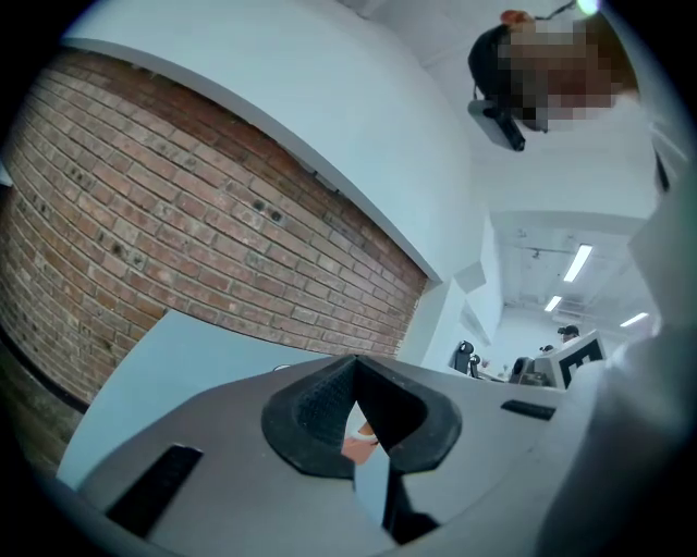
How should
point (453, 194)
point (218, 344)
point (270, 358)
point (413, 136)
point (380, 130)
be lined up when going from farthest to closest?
point (453, 194)
point (413, 136)
point (380, 130)
point (270, 358)
point (218, 344)

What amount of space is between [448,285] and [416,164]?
777 mm

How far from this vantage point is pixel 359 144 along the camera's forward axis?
1.723 ft

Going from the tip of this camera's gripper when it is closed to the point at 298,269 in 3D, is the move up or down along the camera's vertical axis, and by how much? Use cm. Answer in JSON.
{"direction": "up", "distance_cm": 8.1}

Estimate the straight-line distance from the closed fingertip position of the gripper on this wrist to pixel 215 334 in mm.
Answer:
530

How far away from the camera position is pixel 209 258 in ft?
1.381

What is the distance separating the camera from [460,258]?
1011 millimetres

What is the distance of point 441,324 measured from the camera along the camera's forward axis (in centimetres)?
99.3

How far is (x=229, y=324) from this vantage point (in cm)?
47.4

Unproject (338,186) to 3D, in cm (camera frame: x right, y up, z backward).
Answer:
(-4.8, 34.7, -58.6)

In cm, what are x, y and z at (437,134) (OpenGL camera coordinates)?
(60.3, 99.3, -85.0)

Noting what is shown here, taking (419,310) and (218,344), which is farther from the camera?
(419,310)

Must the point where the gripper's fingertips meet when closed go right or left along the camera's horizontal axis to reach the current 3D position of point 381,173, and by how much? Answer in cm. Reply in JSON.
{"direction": "right", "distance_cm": 11.9}

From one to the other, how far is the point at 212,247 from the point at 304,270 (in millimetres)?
327

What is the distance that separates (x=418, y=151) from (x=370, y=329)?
3.340ft

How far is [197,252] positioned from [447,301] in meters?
1.293

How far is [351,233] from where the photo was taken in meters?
0.719

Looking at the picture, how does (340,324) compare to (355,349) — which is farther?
(355,349)

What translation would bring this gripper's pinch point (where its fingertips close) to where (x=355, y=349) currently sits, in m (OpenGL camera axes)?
(0.018, -0.336, -0.716)

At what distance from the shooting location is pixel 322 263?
2.161ft

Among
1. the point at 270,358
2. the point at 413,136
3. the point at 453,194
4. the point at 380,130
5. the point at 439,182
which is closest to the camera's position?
the point at 270,358

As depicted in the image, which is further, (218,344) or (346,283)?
(346,283)

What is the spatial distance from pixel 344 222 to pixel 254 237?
371 millimetres

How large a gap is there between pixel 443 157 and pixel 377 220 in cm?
81.1

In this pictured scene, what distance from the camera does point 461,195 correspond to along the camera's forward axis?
1092mm

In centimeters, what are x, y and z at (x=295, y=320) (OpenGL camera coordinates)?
(-21.7, -17.4, -61.8)

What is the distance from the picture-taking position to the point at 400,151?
0.652 m
